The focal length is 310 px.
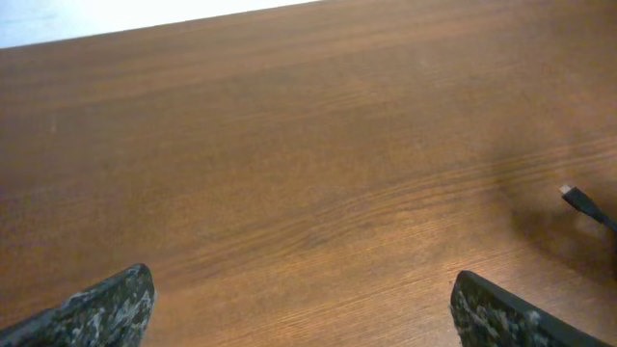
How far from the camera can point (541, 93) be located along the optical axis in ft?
1.488

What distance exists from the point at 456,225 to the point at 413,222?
0.048 m

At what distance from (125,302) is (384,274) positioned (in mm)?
274

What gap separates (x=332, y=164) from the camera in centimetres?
37.8

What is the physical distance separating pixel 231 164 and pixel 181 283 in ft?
0.464

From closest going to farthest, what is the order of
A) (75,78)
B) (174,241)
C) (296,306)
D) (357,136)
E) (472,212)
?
(296,306) < (174,241) < (472,212) < (357,136) < (75,78)

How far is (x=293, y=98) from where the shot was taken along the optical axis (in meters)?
0.431

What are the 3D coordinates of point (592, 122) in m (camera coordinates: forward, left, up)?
(0.427, -0.391, 0.071)

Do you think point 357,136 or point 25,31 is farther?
point 25,31

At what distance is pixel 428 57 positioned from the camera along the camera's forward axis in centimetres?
48.5

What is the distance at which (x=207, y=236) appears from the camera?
32.7 cm

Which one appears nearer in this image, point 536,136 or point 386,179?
point 386,179

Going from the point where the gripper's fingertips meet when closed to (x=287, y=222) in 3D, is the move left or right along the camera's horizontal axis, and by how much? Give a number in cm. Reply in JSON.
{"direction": "left", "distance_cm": 2.2}

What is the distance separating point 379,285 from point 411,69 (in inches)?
12.69

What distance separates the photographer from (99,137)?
38.7 cm

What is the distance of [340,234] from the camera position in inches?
13.13

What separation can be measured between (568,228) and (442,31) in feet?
1.157

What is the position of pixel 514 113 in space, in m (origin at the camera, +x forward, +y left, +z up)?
(0.432, -0.286, 0.085)

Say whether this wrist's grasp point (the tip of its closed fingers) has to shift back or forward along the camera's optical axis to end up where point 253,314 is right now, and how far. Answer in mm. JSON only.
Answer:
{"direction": "forward", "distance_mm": 196}

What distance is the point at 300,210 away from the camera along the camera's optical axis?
0.346m

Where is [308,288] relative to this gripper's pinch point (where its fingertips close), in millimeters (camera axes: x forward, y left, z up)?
(209, -1, -78)

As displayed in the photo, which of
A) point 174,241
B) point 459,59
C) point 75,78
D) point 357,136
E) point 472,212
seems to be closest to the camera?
point 174,241

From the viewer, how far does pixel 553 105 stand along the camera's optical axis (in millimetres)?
442

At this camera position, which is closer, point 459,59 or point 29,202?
point 29,202

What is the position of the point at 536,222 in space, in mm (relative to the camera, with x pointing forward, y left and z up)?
(348, -256, -54)

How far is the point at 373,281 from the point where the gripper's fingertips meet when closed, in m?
0.236

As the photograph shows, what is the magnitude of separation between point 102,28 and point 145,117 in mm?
204
